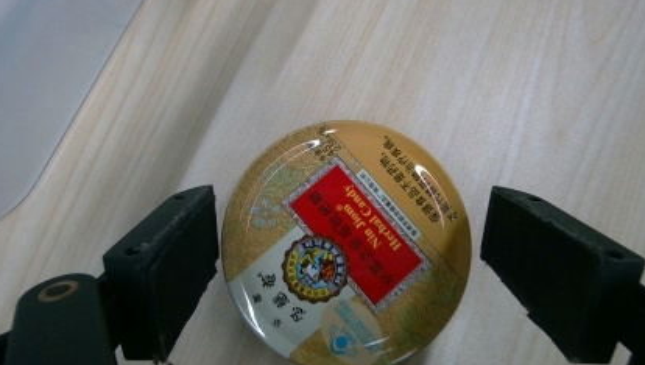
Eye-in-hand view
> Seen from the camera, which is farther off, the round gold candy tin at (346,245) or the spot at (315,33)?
the spot at (315,33)
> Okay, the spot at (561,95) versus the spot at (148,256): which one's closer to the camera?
the spot at (148,256)
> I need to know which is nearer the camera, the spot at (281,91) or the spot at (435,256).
the spot at (435,256)
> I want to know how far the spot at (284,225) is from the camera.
around 95 mm
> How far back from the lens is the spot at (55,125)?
around 121 mm
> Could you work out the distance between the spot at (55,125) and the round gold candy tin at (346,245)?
around 113 mm
